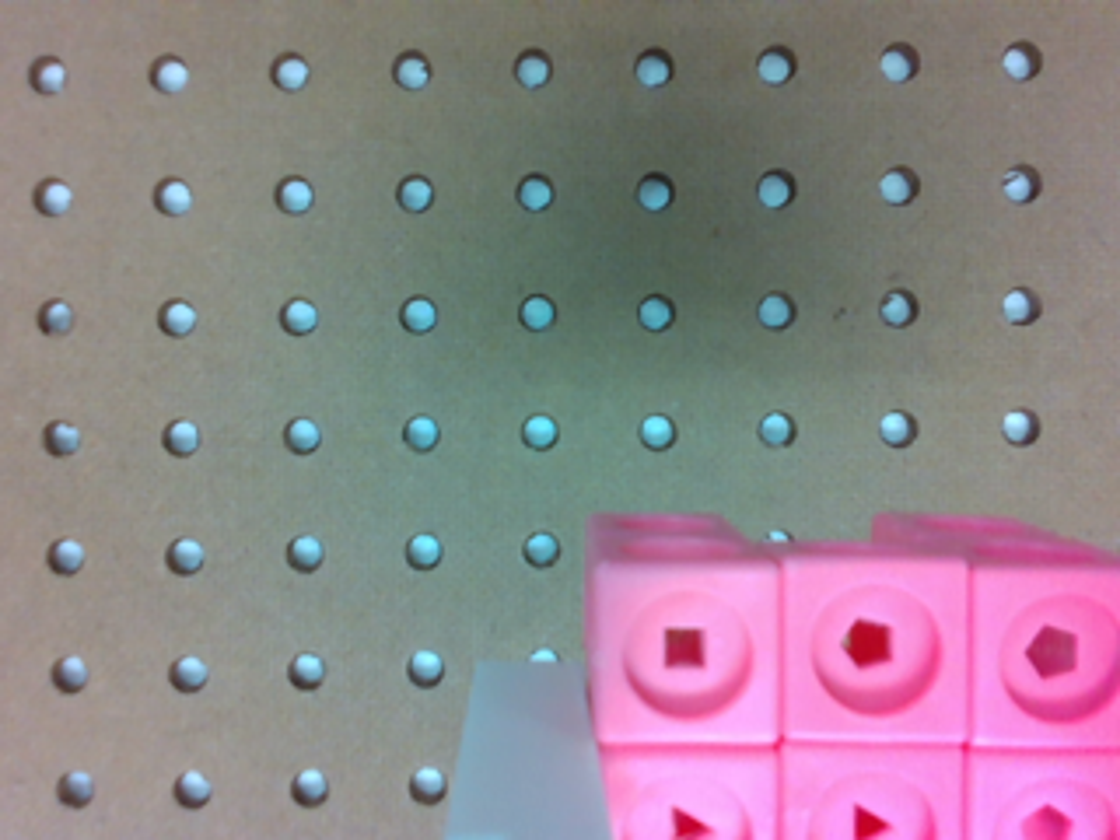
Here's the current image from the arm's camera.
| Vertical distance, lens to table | 23 cm. |
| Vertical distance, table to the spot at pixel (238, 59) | 0 cm. |
